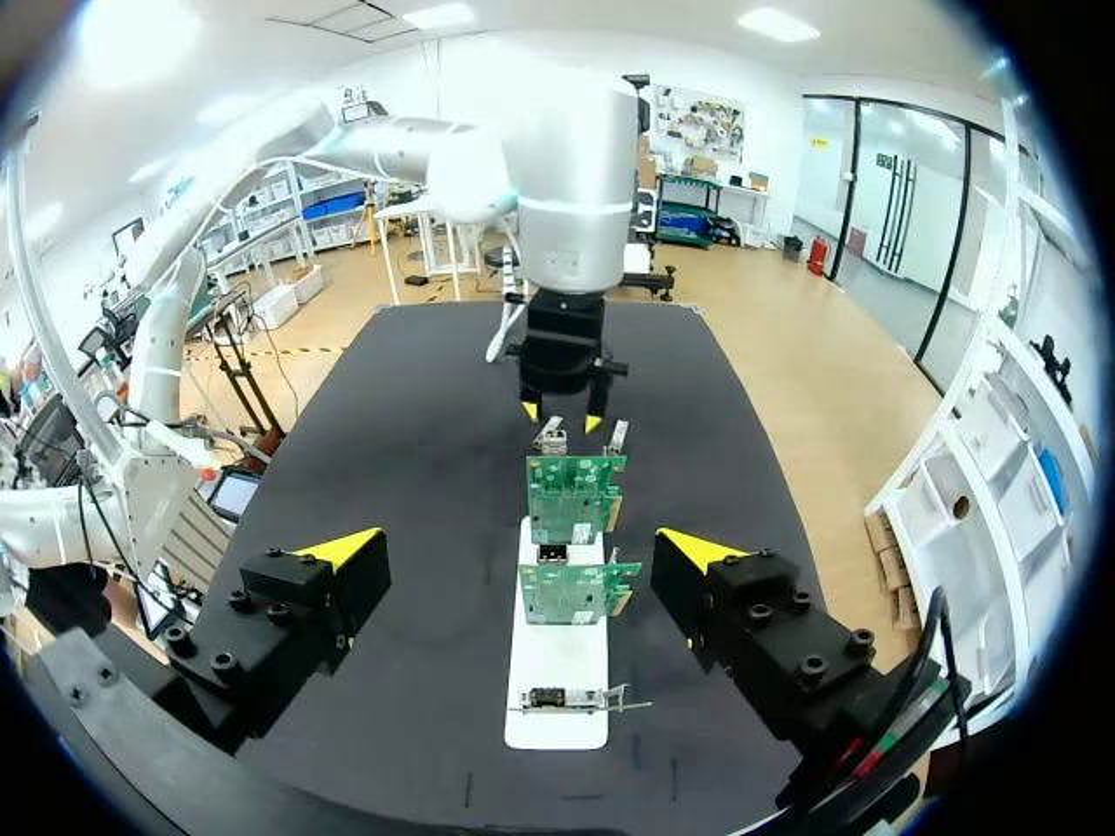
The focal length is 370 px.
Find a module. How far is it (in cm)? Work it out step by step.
Pixel: (575, 500)
Opposite edges: (528, 500), (621, 500)
Size in the image = 621 - 528 = 93 px
True size ≈ 6.8 cm
Distance from the camera = focal length · true size / size in the image = 370 · 6.8 / 93 = 27.1 cm
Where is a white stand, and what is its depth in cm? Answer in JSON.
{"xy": [551, 653], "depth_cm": 25.5}
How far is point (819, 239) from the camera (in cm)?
296.0
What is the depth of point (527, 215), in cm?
26.9
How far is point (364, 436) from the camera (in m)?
0.454
